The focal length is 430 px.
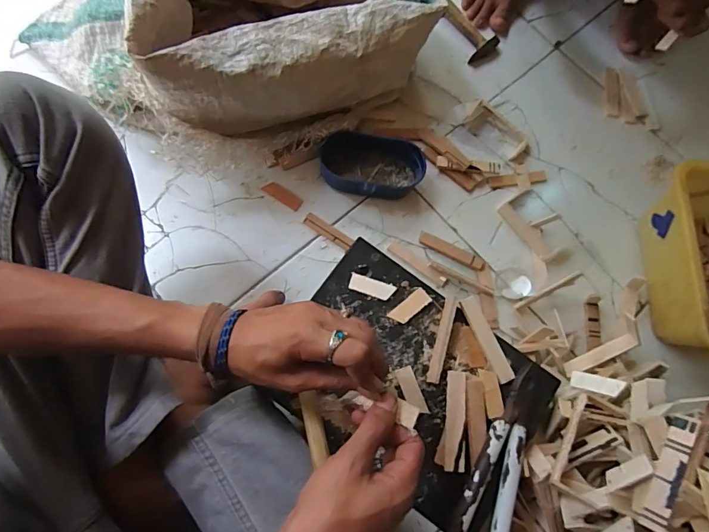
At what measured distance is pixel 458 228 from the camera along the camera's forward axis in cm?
66.8

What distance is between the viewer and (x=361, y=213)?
2.142 ft

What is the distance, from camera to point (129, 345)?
33.1 centimetres

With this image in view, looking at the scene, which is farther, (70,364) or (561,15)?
(561,15)

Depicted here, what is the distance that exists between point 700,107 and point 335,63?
26.05 inches

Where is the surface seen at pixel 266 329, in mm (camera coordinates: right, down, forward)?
(-71, 50, 336)

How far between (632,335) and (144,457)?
61.4 cm

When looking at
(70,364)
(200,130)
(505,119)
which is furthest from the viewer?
(505,119)

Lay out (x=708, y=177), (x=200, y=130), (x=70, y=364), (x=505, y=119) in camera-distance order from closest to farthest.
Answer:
(x=70, y=364)
(x=200, y=130)
(x=708, y=177)
(x=505, y=119)

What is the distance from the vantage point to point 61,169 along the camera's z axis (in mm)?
340

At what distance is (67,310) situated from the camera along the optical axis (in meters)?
0.314

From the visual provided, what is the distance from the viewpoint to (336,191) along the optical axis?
0.655 metres

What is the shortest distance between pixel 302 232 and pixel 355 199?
0.322 ft

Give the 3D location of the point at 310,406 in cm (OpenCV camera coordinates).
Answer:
(-4.5, 14.1, 42.6)

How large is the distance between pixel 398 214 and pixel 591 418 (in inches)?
13.97

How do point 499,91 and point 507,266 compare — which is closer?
point 507,266

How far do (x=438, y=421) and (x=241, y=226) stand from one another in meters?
0.380

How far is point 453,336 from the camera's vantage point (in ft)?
1.594

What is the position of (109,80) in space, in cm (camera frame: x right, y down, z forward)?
(-32.3, -24.4, 53.7)

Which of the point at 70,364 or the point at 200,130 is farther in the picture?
the point at 200,130

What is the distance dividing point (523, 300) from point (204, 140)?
1.613 feet

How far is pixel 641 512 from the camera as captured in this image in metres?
0.401

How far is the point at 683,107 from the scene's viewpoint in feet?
2.558
